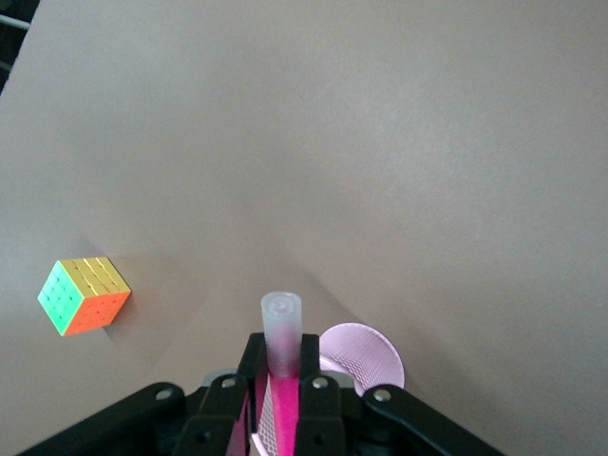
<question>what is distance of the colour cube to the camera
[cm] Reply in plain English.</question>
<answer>I'd estimate 38.0 cm.</answer>
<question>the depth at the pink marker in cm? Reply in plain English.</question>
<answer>15.8 cm from the camera.</answer>
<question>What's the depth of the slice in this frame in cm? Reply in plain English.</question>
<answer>I don't see a slice.</answer>
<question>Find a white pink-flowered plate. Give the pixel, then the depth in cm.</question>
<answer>I don't see a white pink-flowered plate.</answer>
